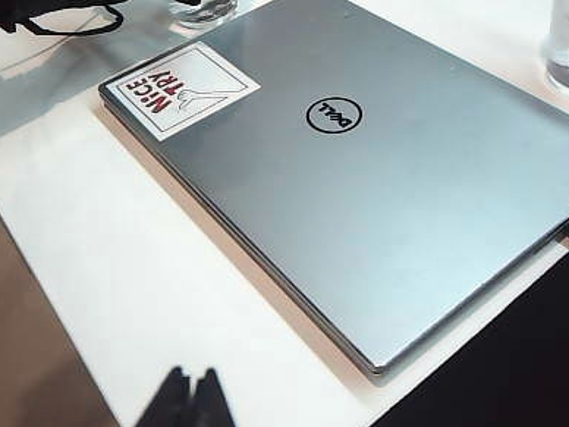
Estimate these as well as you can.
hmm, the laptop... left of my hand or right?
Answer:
right
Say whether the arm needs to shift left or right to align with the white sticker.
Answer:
left
